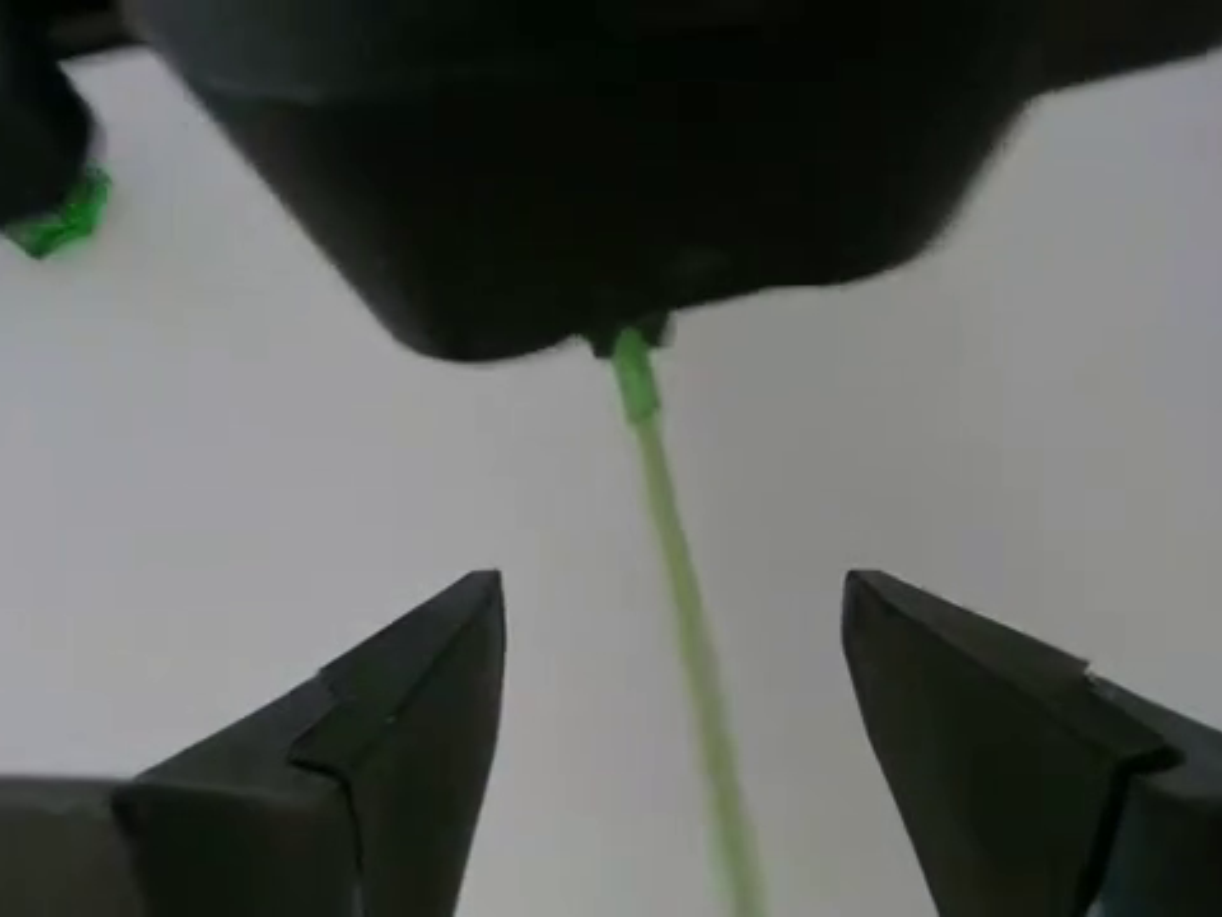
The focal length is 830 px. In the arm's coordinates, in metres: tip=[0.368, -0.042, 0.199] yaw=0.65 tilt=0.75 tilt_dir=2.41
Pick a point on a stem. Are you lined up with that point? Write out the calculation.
Stem: pixel (691, 668)
Spot straight below the gripper: (731, 727)
Offset right in the image ≈ -0.013 m
Offset up in the image ≈ 0.021 m
Image right, in the arm's axes = (cos(yaw), sin(yaw)) = (cos(0.65), sin(0.65)) = (0.796, 0.605)
Image up, in the arm's axes = (-sin(yaw), cos(yaw)) = (-0.605, 0.796)
Move = offset right × image right + offset up × image up = -0.013 × (0.796, 0.605) + 0.021 × (-0.605, 0.796) = (-0.023, 0.009) m
Goal = tip + move = (0.368, -0.042) + (-0.023, 0.009) = (0.345, -0.033) m
Length of the move = √((-0.023)² + 0.009²) = 0.025 m
Lined up (within 0.02 m)? 0.025 ≥ 0.02, so no
